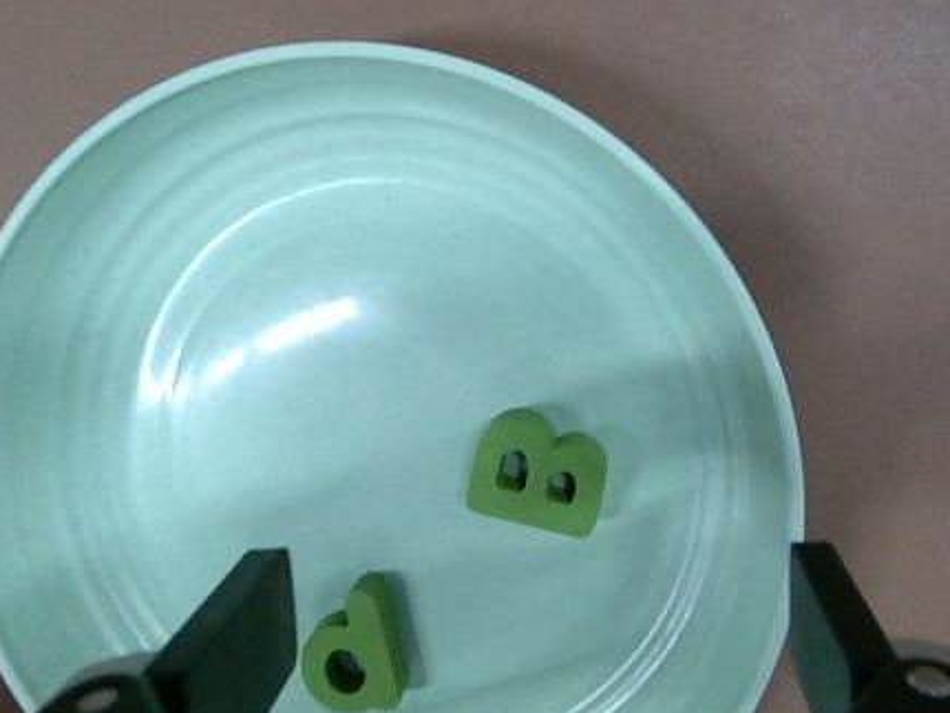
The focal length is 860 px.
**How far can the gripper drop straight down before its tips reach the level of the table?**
4.6 centimeters.

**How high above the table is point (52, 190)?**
2.7 centimeters.

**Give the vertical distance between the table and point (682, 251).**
2.3 centimeters.

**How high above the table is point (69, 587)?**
1.7 centimeters.

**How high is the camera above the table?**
20.1 centimeters.

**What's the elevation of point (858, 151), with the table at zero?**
0.0 centimeters.

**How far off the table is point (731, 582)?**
1.8 centimeters.

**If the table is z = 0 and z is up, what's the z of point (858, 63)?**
0.0 centimeters.

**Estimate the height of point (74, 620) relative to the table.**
1.9 centimeters.

